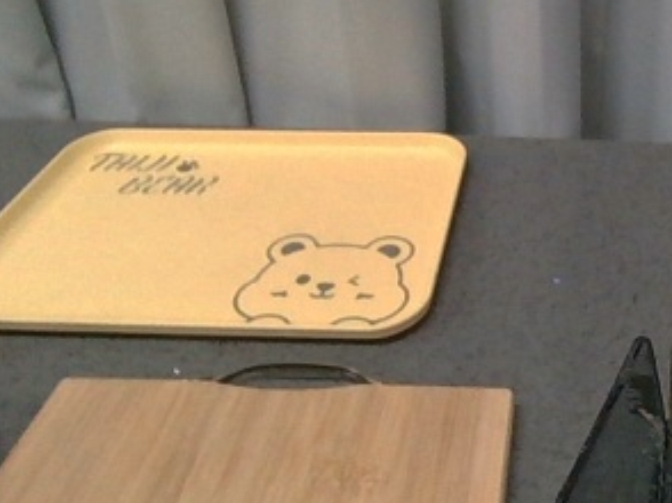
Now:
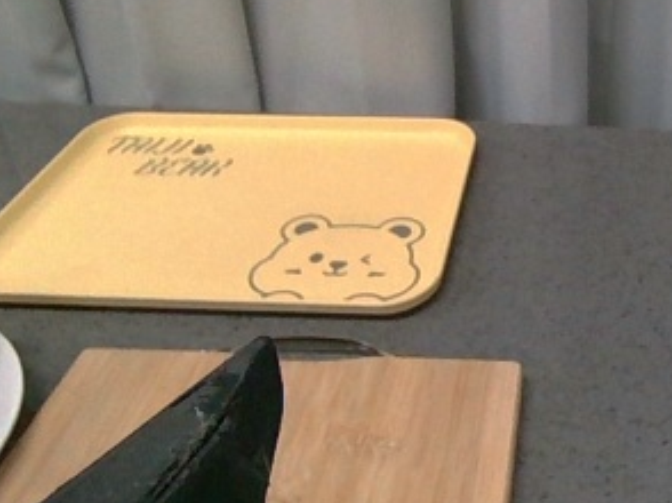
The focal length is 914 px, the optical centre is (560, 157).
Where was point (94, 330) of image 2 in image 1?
[74, 358]
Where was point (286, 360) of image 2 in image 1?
[271, 389]
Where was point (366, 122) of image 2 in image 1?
[355, 136]
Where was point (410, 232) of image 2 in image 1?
[399, 251]
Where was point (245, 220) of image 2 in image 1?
[231, 240]
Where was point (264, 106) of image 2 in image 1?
[251, 120]
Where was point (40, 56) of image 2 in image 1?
[21, 71]
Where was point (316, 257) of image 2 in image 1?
[303, 278]
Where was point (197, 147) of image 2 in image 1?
[182, 164]
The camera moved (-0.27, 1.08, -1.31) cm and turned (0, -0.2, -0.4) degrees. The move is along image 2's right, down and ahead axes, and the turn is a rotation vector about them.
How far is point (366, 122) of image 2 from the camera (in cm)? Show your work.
Match in image 1: (355, 136)
Lens distortion: small
Without the rotation = (355, 136) rotated by (0, 0.2, 0.4) degrees = (358, 135)
Parallax in y = 135 − 122 = 13 px
Pixels from centre = 135 − 157 = -22 px
Depth = (focal length × move down − pixels from centre × move ahead) / parallax = (914 × 1.08 − (-22) × (-1.31)) / 13 = (987.12 − 28.82) / 13 = 958.3 / 13 = 73.7 cm
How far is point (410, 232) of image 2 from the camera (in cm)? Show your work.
Match in image 1: (399, 251)
Lens distortion: small
Without the rotation = (399, 251) rotated by (0, 0.2, 0.4) degrees = (402, 250)
Parallax in y = 250 − 232 = 18 px
Pixels from centre = 250 − 157 = 93 px
Depth = (focal length × move down − pixels from centre × move ahead) / parallax = (914 × 1.08 − 93 × (-1.31)) / 18 = (987.12 − (-121.83)) / 18 = 1108.95 / 18 = 61.6 cm
